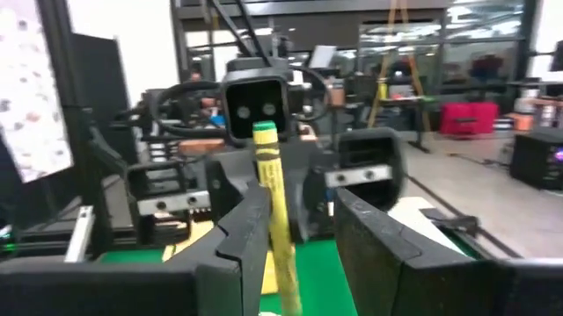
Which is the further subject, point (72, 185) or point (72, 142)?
point (72, 185)

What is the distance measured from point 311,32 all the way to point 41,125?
356.3 cm

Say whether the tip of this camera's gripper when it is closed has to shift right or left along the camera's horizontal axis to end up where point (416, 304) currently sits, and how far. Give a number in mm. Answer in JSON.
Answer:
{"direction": "right", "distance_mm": 16}

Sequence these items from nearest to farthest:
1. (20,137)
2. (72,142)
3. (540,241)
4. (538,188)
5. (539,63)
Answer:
1. (72,142)
2. (540,241)
3. (20,137)
4. (538,188)
5. (539,63)

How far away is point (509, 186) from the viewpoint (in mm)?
2755

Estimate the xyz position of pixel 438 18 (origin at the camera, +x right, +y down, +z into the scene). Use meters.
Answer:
(2.468, -2.123, 4.392)

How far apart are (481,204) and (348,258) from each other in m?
2.938

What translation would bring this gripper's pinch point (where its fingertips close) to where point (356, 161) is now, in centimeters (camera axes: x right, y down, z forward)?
(4.4, -1.4, 9.4)

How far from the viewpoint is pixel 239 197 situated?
16.0 centimetres

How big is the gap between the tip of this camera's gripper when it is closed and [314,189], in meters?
0.072

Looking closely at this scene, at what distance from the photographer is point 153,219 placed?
0.198m

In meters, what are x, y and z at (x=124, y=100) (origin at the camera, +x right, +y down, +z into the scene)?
(-1.908, -0.675, 3.492)

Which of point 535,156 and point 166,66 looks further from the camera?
point 166,66

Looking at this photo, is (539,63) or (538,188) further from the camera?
(539,63)

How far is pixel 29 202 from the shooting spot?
2.376 m

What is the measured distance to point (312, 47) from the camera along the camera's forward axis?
4.384 metres

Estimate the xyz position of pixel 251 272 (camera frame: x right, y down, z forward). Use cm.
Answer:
(-0.7, 2.7, 6.7)

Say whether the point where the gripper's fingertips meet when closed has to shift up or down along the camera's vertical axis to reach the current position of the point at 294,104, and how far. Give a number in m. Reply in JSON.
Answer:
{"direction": "up", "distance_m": 0.056}

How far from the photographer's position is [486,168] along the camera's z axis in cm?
329.6

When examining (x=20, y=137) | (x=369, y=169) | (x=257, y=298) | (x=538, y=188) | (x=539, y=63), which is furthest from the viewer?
(x=539, y=63)

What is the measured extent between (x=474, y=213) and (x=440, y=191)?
47.5 centimetres

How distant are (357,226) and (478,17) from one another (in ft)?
18.787

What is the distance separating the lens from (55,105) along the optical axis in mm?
2577

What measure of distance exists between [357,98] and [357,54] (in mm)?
959

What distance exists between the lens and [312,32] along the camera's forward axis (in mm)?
4341

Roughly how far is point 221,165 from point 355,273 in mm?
110

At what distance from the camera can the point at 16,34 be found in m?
2.257
